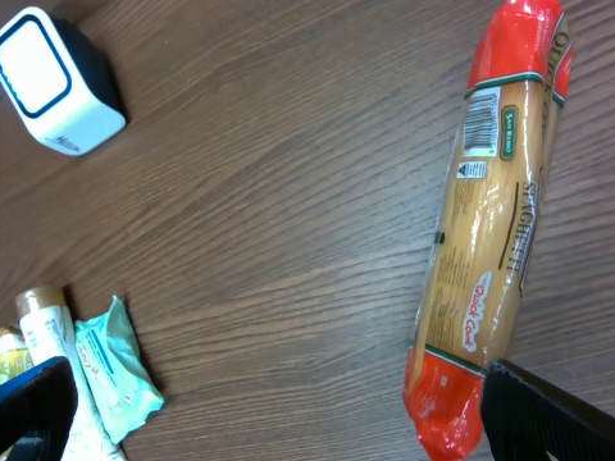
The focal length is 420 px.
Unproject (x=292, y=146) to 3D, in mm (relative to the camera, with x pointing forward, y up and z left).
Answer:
(381, 77, 14)

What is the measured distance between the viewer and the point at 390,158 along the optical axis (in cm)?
35.1

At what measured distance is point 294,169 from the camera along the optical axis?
0.379 meters

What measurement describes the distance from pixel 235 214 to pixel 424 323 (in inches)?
7.79

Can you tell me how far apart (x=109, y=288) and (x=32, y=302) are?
8.1cm

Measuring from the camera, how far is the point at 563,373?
0.981ft

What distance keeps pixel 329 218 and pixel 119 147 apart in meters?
0.258

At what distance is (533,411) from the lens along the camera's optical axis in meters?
0.079

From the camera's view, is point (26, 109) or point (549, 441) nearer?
point (549, 441)

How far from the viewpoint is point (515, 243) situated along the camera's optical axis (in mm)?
261

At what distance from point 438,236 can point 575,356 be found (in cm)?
12.4

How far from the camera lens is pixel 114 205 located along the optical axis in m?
0.447

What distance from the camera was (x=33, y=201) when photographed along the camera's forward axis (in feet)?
1.611

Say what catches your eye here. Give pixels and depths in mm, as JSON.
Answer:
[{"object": "spaghetti pack", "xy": [493, 231], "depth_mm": 267}, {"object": "barcode label", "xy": [477, 133], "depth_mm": 281}]

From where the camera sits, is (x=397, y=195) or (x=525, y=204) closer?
(x=525, y=204)

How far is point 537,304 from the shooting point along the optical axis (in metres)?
0.308

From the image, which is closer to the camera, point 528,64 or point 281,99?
point 528,64

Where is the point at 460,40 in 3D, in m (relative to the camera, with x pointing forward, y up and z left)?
(0.340, 0.153, -0.122)
